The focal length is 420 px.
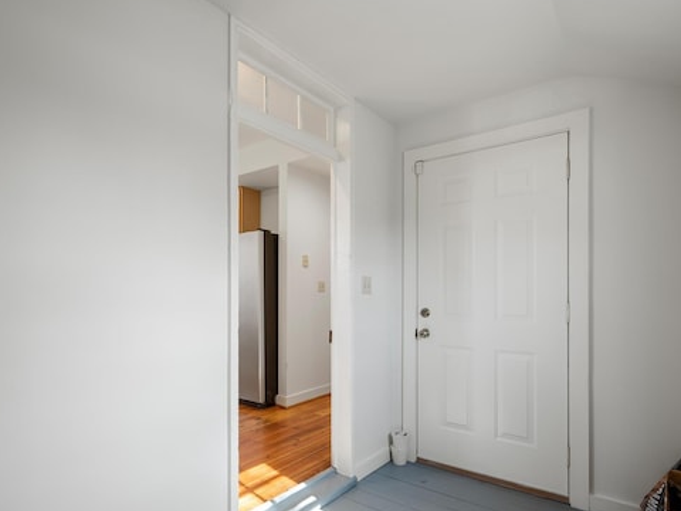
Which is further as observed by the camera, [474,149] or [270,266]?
[270,266]

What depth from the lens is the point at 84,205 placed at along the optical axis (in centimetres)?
140

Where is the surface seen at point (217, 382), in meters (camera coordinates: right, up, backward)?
(-0.54, -0.56, -1.79)

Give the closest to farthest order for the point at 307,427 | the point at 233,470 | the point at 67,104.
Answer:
1. the point at 67,104
2. the point at 233,470
3. the point at 307,427

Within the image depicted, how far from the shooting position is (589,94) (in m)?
2.44

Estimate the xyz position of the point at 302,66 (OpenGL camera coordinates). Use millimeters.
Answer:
(-206, 1017, -2366)

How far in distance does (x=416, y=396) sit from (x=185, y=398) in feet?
5.91

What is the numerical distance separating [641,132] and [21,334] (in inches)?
113

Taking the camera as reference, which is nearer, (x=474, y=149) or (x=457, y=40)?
(x=457, y=40)

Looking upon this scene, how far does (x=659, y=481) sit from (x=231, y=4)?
2.98 metres

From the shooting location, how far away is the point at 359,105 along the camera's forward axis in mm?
2854

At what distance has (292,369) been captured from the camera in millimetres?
4295

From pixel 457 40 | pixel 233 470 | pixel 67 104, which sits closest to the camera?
pixel 67 104

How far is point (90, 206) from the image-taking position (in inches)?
55.7

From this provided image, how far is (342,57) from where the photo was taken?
2.32m

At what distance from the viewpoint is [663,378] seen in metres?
2.12

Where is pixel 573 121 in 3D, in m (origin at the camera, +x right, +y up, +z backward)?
(1.31, 0.74, -2.46)

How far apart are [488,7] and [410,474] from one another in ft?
8.69

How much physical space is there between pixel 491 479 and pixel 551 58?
2469mm

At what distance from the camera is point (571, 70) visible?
241cm

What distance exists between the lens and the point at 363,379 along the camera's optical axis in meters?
2.72

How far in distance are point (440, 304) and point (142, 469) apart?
2.04m

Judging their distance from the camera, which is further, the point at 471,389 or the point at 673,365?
the point at 471,389
